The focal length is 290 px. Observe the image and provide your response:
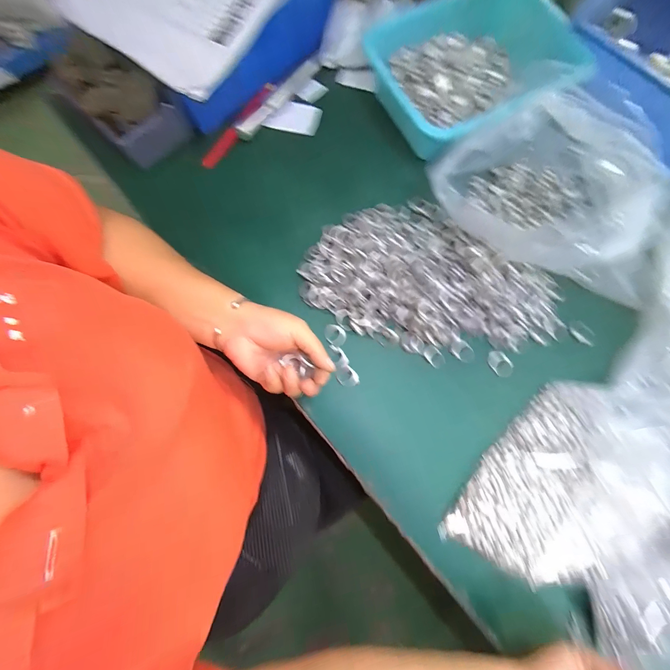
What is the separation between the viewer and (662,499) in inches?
10.35

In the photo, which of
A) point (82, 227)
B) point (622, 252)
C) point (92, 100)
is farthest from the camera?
point (92, 100)

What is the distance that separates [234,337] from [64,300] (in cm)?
12.2

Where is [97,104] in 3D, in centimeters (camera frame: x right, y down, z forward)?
(-30.8, -29.9, 38.2)

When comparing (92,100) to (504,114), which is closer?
(504,114)

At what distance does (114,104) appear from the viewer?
388 mm

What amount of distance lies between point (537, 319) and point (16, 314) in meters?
0.47

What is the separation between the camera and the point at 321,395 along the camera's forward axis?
0.48 metres

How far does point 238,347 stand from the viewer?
286mm

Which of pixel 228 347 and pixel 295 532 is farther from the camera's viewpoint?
pixel 295 532

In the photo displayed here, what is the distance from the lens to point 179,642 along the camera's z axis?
17.7 cm

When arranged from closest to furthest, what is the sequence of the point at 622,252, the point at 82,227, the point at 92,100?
the point at 82,227
the point at 622,252
the point at 92,100

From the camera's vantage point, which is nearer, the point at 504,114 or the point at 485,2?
the point at 504,114

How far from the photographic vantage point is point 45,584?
0.12 metres

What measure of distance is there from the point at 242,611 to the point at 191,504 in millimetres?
211

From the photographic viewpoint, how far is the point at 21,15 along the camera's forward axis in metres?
1.46

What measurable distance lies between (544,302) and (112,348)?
45.5 centimetres

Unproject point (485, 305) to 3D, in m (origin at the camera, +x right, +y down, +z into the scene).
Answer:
(0.184, -0.036, 0.360)

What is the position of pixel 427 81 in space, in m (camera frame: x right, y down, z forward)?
(0.112, -0.305, 0.355)

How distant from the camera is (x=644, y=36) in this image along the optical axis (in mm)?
465

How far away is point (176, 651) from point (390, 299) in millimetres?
333

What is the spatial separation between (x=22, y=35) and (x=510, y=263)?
2.56 m

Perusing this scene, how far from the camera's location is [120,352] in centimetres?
21.6
